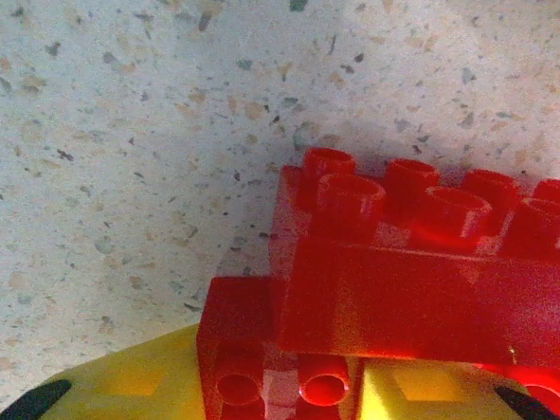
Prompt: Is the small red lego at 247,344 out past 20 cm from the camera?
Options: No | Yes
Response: No

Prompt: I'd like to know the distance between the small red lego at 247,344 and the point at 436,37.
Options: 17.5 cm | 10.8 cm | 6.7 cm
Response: 6.7 cm

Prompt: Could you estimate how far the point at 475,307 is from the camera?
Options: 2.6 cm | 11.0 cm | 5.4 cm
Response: 5.4 cm

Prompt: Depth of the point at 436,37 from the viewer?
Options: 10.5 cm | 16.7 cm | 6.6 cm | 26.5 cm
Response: 6.6 cm

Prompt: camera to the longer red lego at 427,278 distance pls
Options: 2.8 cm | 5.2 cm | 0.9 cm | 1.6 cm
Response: 5.2 cm

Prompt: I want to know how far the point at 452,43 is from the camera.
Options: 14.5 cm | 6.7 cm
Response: 6.7 cm

